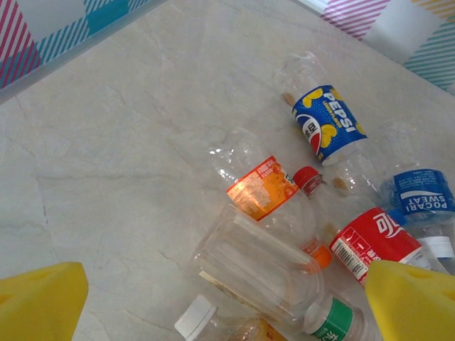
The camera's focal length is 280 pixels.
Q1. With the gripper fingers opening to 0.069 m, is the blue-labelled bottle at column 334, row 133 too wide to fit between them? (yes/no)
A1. No.

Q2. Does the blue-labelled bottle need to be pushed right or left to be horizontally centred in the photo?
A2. Left.

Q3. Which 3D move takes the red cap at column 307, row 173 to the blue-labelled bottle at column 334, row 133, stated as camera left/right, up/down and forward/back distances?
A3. Right 0.030 m, up 0.044 m, forward 0.000 m.

